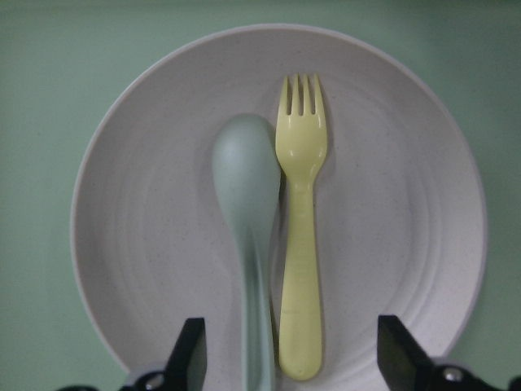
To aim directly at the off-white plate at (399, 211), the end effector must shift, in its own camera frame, up.
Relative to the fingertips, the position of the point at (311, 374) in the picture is lower.
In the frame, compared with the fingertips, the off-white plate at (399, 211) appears higher.
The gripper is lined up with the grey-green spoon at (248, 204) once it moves 19mm to the left and 50mm up.
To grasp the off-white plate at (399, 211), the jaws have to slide right.
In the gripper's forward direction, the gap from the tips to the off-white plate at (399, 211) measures 48mm.
